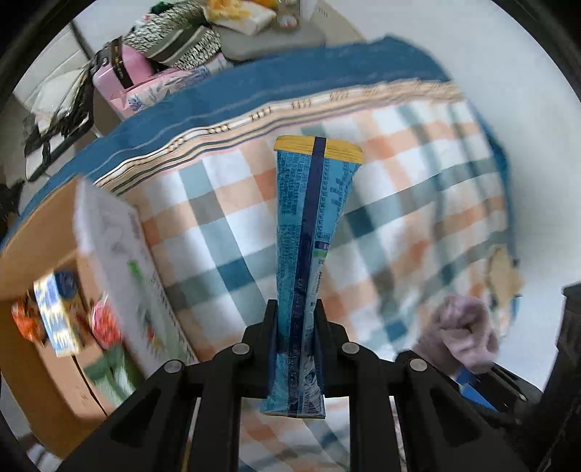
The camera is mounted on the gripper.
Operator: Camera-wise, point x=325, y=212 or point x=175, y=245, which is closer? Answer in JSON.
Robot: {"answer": "point x=325, y=212"}
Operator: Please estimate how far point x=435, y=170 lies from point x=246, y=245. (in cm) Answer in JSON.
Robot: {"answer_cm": 29.3}
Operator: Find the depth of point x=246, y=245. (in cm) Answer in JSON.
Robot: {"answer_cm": 22.3}
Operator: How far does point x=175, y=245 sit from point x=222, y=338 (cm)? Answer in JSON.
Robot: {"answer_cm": 10.6}
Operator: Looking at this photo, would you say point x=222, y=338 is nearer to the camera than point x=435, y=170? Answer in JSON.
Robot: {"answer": true}
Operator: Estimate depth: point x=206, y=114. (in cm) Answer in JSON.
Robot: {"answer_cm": 21.3}
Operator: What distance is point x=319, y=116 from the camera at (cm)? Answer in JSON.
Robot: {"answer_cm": 24.2}
